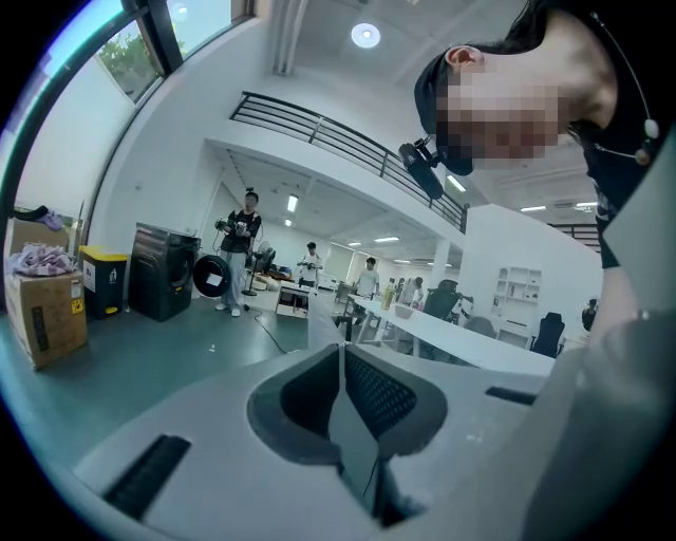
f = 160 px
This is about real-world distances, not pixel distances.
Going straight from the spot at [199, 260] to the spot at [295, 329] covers 142cm.
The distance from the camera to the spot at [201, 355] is 90cm.
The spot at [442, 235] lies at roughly 328cm from the camera.
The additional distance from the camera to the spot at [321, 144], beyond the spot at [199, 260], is 96cm.
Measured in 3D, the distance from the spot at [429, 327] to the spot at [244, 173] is 444cm.
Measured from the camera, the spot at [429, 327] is 76cm away.
